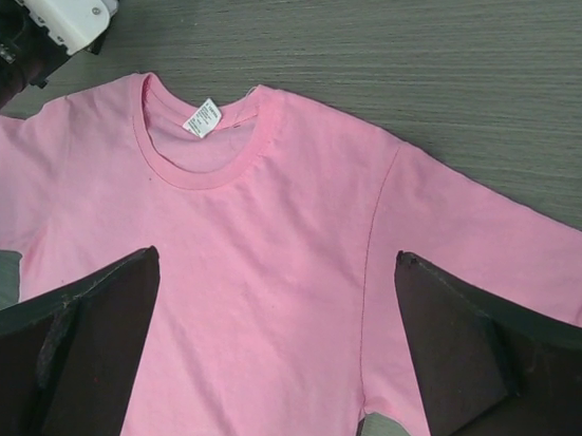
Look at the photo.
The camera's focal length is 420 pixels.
* **distance the spot at pixel (576, 158) to the spot at pixel (424, 317) (cm):** 23.1
* **the spot at pixel (579, 83) distance from lens (cm):** 28.1
* **range to the spot at pixel (180, 359) (cm):** 39.9
* **farther object (the spot at pixel (424, 317) | the spot at pixel (69, 38)):** spot at pixel (69, 38)
* **larger camera distance the spot at pixel (576, 158) or the spot at pixel (1, 225):** spot at pixel (1, 225)
* **measured depth of the spot at pixel (109, 380) (cm):** 10.9
